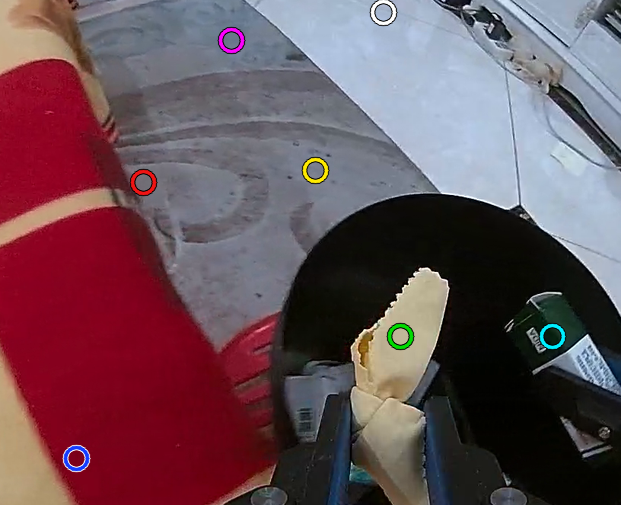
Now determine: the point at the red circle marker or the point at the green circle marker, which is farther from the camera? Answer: the point at the red circle marker
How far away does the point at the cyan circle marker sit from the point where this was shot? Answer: 15.8 centimetres
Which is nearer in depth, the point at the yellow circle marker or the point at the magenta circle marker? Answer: the point at the yellow circle marker
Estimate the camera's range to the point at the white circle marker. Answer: 137.1 centimetres
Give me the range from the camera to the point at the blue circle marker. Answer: 13.4 centimetres
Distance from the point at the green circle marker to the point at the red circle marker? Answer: 77.6 centimetres
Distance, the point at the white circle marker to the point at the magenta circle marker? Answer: 55.5 centimetres
